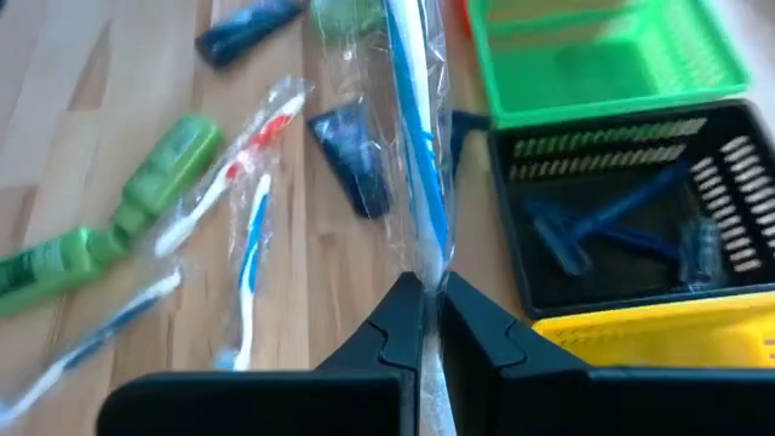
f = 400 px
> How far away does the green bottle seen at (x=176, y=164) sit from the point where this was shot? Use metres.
Depth: 0.280 m.
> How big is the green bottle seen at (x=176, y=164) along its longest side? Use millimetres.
around 101 mm
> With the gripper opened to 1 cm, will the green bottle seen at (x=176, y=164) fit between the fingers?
no
